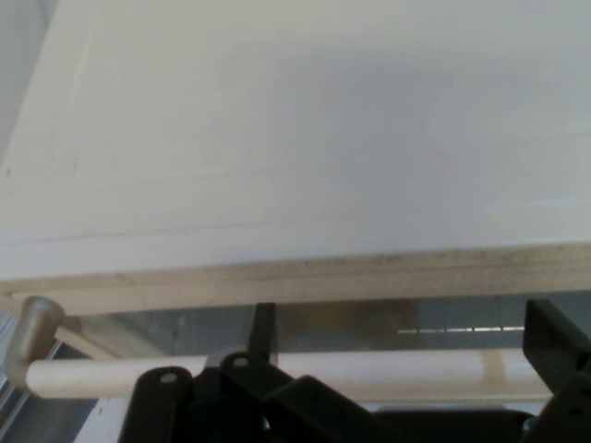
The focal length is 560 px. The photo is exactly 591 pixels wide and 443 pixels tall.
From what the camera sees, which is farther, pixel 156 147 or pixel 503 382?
pixel 156 147

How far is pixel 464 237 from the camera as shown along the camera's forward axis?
247mm

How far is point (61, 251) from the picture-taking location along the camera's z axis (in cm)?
29.8

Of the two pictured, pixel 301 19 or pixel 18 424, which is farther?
pixel 18 424

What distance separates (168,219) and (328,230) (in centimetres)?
8.5

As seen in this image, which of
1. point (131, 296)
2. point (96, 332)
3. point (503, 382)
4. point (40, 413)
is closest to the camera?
point (503, 382)

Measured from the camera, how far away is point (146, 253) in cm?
28.4

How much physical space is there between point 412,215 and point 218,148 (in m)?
0.11

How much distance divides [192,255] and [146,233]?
0.101 ft

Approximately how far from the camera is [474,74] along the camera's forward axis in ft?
0.94

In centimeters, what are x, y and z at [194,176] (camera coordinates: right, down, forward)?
(-5.5, -2.4, 29.9)

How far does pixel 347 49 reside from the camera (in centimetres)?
31.7

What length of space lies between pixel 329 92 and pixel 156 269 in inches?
5.16

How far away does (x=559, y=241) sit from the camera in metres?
0.24

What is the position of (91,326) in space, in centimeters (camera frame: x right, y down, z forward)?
(-13.6, 7.0, 37.4)

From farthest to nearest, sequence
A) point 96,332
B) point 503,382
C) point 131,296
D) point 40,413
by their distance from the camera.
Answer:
1. point 40,413
2. point 96,332
3. point 131,296
4. point 503,382

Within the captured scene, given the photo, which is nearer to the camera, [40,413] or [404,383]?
[404,383]

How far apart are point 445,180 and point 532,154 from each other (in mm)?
40

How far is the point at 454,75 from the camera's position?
0.29 m

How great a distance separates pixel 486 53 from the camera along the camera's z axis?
293 mm

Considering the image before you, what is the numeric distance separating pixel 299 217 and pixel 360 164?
41mm

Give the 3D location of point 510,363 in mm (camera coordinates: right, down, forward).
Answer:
(90, 60, 237)

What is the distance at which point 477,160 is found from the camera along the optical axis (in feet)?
0.86
